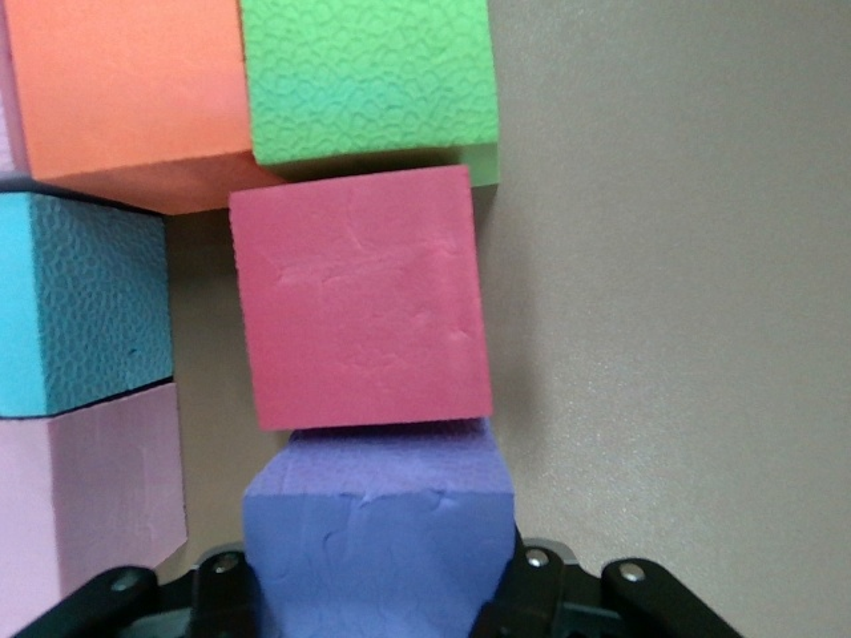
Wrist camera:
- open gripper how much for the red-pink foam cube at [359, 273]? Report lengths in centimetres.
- It measures about 5.6 cm.
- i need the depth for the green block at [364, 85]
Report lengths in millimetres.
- Looks like 117 mm.
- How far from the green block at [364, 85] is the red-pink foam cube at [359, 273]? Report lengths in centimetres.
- My estimate is 4.3 cm.
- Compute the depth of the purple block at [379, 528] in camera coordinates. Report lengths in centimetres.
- Maybe 10.9 cm.
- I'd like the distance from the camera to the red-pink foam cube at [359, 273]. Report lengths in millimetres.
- Roughly 120 mm from the viewpoint.
